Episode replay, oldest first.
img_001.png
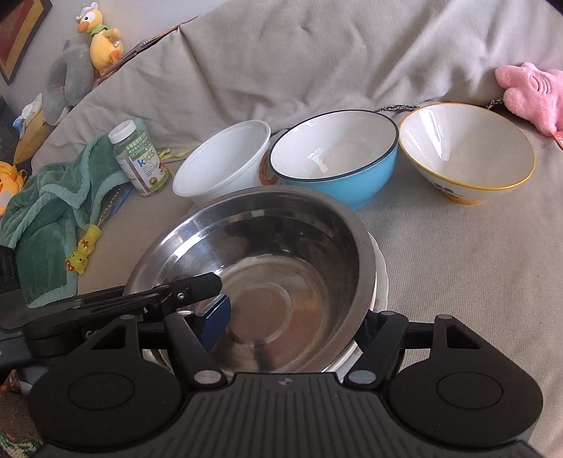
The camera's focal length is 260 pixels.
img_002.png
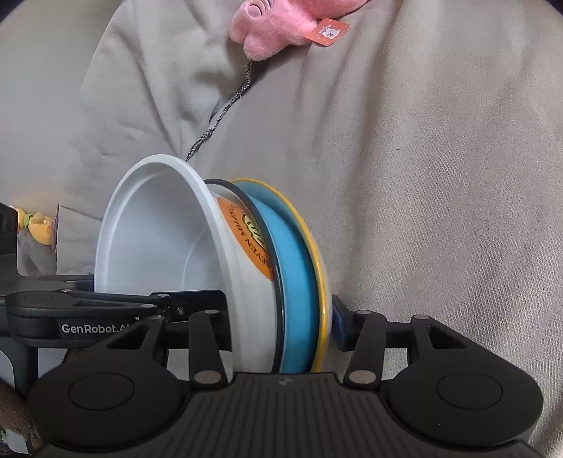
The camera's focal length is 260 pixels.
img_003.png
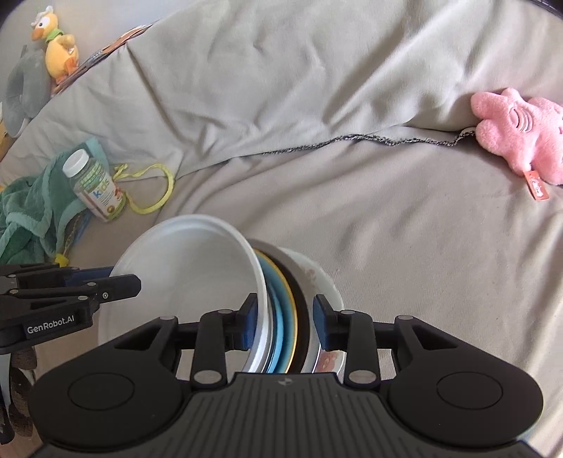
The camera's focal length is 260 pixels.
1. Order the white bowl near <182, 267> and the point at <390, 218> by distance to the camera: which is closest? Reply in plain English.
From the camera's viewpoint, the closer of the white bowl near <182, 267> and the point at <390, 218> is the white bowl near <182, 267>.
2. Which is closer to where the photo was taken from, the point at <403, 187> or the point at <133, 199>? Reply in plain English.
From the camera's viewpoint, the closer of the point at <403, 187> and the point at <133, 199> is the point at <403, 187>.
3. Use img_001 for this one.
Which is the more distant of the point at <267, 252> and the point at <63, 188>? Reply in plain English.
As for the point at <267, 252> and the point at <63, 188>, the farther away is the point at <63, 188>.
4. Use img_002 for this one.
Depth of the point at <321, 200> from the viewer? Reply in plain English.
The depth at the point at <321, 200> is 7.6 inches.
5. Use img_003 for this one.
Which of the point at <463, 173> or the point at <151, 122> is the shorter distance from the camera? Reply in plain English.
Of the point at <151, 122> and the point at <463, 173>, the one nearer the lens is the point at <463, 173>.
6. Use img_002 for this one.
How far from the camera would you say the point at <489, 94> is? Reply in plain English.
The range from the camera to the point at <489, 94> is 4.2 inches.
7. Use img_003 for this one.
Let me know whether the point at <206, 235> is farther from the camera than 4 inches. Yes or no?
Yes
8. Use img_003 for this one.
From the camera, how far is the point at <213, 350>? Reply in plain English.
From where the picture was taken, the point at <213, 350> is about 2.7 inches away.
